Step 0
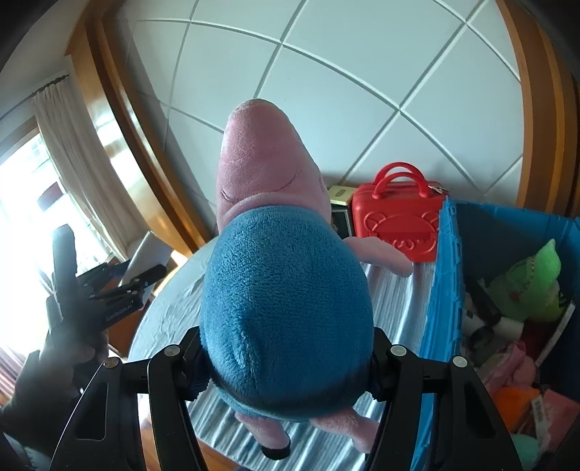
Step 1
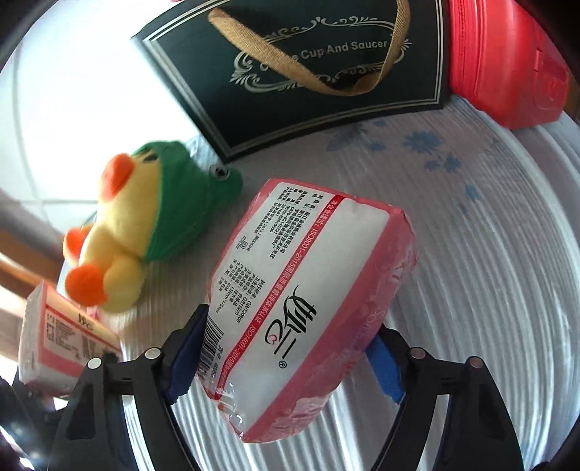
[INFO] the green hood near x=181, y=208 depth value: 17 centimetres
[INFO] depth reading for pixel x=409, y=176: 17 centimetres
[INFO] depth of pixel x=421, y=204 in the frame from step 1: 15 centimetres
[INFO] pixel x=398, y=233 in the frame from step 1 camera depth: 8 centimetres
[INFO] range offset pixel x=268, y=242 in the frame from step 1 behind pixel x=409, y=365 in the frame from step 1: 3 centimetres
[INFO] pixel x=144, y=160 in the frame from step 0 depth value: 83 centimetres
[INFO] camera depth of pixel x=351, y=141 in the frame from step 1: 20 centimetres
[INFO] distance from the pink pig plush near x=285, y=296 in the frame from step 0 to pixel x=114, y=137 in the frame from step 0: 118 centimetres
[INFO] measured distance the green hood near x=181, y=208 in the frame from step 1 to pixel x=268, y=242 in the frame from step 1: 11 centimetres
